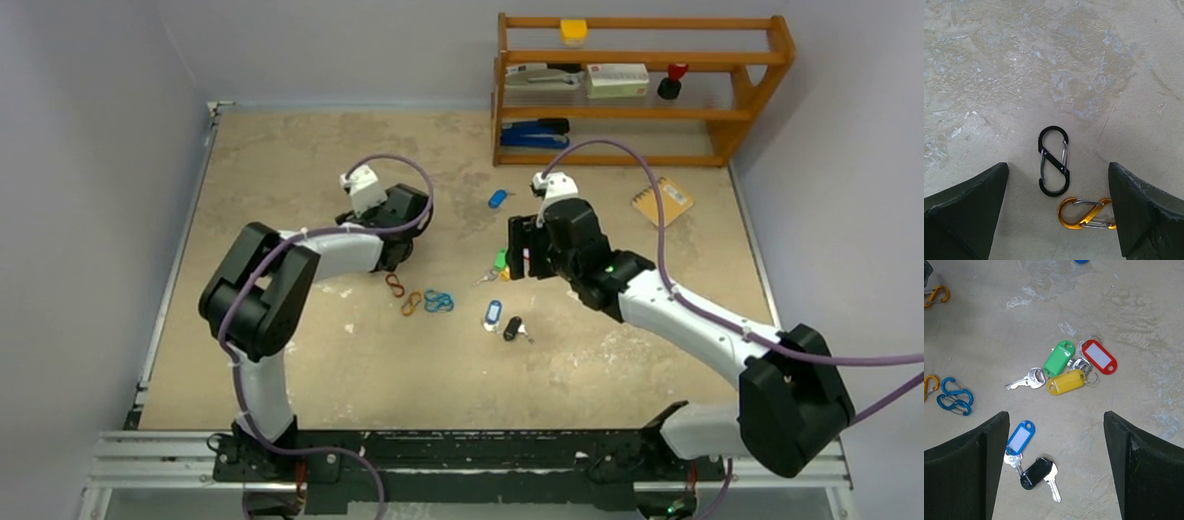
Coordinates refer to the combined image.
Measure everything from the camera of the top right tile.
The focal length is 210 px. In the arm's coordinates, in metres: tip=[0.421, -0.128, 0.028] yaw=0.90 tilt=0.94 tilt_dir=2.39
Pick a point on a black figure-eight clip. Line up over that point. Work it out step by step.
Black figure-eight clip: pixel (1053, 161)
Going straight down, the gripper lands at: (1056, 166)
Offset right in the picture ≈ -0.002 m
Offset up in the picture ≈ 0.004 m
Picture right, in the arm's axes = (cos(yaw), sin(yaw)) = (cos(0.90), sin(0.90)) = (0.622, 0.783)
Picture up, in the arm's axes = (-sin(yaw), cos(yaw)) = (-0.783, 0.622)
Move = offset right · picture right + offset up · picture up = -0.002 · (0.622, 0.783) + 0.004 · (-0.783, 0.622) = (-0.004, 0.001) m
New position = tip + move = (0.421, -0.128) + (-0.004, 0.001) = (0.417, -0.127) m
Distance to move = √((-0.004)² + 0.001²) = 0.004 m
Lined up before the move (within 0.02 m)? 0.004 < 0.02, so yes
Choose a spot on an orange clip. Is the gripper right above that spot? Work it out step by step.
Orange clip: pixel (1085, 213)
Going straight down, the gripper lands at: (1056, 166)
Offset right in the picture ≈ 0.022 m
Offset up in the picture ≈ -0.035 m
Picture right, in the arm's axes = (cos(yaw), sin(yaw)) = (cos(0.90), sin(0.90)) = (0.622, 0.783)
Picture up, in the arm's axes = (-sin(yaw), cos(yaw)) = (-0.783, 0.622)
Move = offset right · picture right + offset up · picture up = 0.022 · (0.622, 0.783) + (-0.035) · (-0.783, 0.622) = (0.041, -0.005) m
New position = tip + move = (0.421, -0.128) + (0.041, -0.005) = (0.462, -0.133) m
Distance to move = √(0.041² + (-0.005)²) = 0.041 m
Lined up (within 0.02 m)? 0.041 ≥ 0.02, so no
